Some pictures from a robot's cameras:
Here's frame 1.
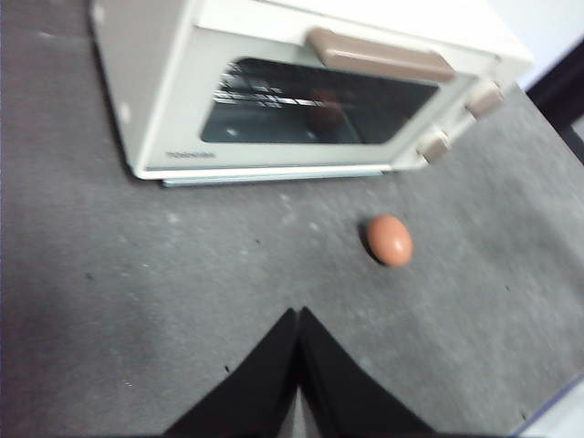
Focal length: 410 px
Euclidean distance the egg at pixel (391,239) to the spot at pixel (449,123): 15.1 cm.
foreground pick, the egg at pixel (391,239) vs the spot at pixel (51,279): The spot at pixel (51,279).
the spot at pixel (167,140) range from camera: 31.7 cm.
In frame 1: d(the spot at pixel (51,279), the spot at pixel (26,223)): 4.9 cm.
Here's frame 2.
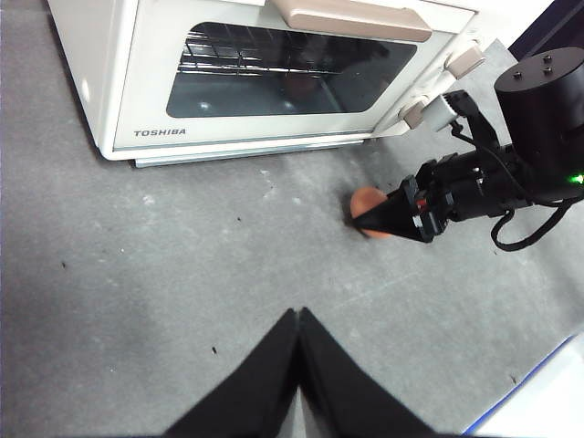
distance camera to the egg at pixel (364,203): 43.8 cm.
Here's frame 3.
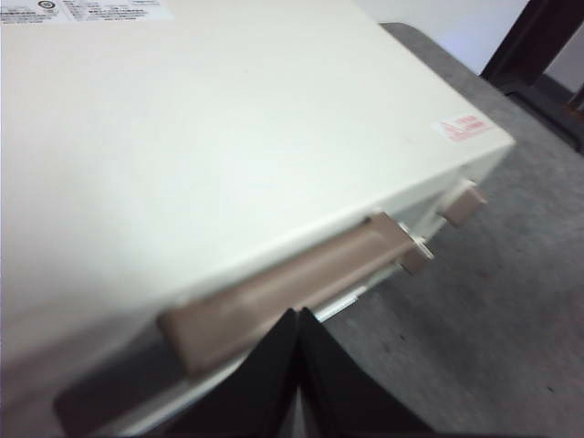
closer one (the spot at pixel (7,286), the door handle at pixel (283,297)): The spot at pixel (7,286).
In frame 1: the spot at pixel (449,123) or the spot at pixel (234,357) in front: The spot at pixel (234,357).
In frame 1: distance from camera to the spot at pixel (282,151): 39.3 cm.
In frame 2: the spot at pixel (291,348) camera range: 10.0 cm.
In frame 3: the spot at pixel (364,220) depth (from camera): 22.6 cm.
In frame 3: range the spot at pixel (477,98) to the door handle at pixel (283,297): 80.4 cm.
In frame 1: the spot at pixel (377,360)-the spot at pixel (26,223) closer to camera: The spot at pixel (26,223).
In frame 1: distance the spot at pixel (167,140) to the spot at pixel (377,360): 26.8 cm.
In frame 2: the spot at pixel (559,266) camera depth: 59.3 cm.
